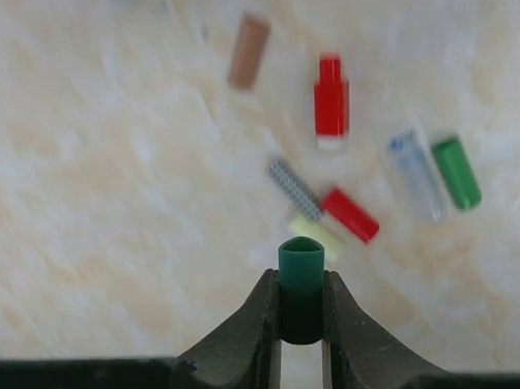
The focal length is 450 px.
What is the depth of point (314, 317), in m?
0.13
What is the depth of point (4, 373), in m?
0.03
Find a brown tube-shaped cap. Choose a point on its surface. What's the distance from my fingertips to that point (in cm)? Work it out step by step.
Where the fingertips would meet: at (303, 283), depth ≈ 14.9 cm
Brown tube-shaped cap: at (255, 26), depth ≈ 19.0 cm
Ahead = object depth - fingertip depth = 19.0 - 14.9 = 4.1 cm
Right of the fingertips ≈ -2.0 cm
Down from the fingertips ≈ -10.4 cm
Straight-line distance = sqrt(ahead^2 + right^2 + down^2) = sqrt(4.1^2 + (-2.0)^2 + (-10.4)^2) = 11.4 cm
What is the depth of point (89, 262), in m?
0.32
